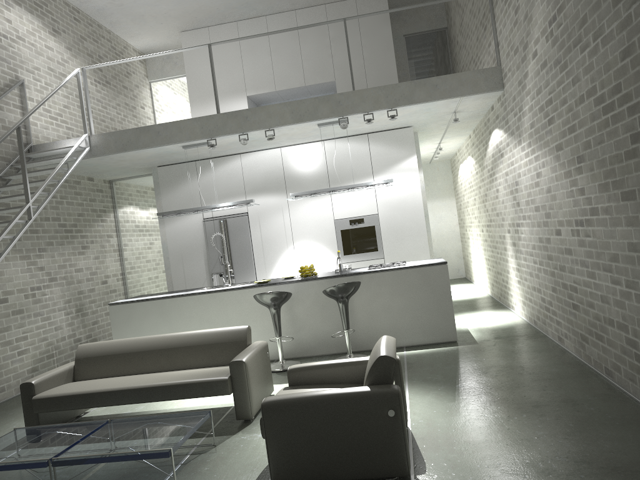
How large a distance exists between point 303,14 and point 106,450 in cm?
937

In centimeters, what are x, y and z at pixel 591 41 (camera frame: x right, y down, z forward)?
(194, -142, 396)

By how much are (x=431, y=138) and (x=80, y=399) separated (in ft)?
24.4

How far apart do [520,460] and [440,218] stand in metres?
11.2

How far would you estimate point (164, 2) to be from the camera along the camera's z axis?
987cm

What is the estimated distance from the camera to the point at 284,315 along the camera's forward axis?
6961mm

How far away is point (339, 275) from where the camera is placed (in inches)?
270

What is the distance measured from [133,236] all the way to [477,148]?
6.25m

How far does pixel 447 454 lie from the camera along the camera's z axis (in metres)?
3.48

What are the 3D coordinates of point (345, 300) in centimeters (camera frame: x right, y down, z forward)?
(30, 70, 633)

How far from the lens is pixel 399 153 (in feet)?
28.2

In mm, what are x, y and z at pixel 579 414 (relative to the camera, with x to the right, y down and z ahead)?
(1811, 1214, 3865)

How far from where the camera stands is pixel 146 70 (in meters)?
12.2

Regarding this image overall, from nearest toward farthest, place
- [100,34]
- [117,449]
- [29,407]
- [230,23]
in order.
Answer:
1. [117,449]
2. [29,407]
3. [100,34]
4. [230,23]

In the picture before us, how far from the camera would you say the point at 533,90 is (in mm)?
5622

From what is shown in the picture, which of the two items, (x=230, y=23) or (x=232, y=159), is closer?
(x=232, y=159)

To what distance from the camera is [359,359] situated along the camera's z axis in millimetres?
4039

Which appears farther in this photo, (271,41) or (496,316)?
(271,41)

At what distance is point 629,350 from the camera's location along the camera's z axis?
4.02m

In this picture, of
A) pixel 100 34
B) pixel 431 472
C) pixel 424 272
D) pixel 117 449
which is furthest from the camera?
pixel 100 34

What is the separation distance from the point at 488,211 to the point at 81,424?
23.3 feet

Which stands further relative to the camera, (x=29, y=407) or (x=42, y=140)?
(x=42, y=140)

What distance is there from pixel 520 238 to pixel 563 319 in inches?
67.8
